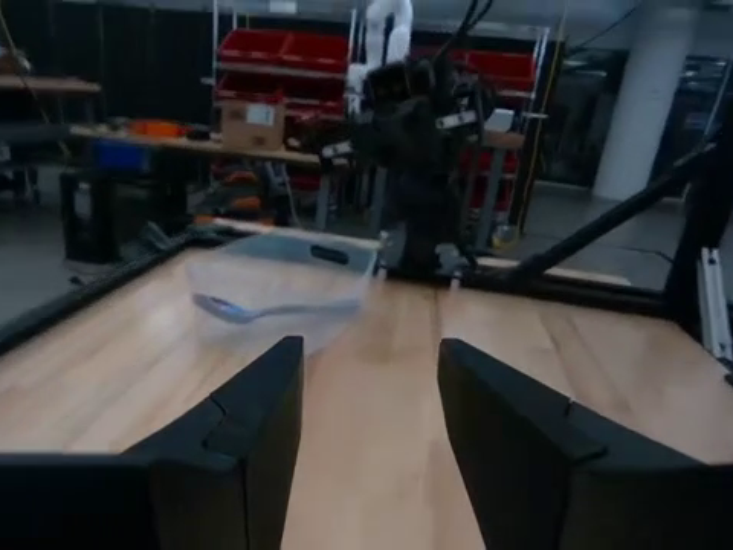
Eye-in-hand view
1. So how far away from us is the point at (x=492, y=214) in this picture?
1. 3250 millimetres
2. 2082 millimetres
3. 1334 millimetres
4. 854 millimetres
1
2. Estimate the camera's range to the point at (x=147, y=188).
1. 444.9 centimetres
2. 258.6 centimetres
2
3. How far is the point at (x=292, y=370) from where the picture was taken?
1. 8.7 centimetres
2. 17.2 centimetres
1
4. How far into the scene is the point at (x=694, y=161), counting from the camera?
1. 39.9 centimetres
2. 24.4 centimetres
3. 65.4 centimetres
3
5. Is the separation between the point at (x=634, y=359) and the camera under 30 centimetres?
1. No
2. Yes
1
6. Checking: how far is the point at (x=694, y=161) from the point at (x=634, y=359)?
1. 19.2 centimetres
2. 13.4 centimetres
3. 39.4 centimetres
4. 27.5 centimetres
4
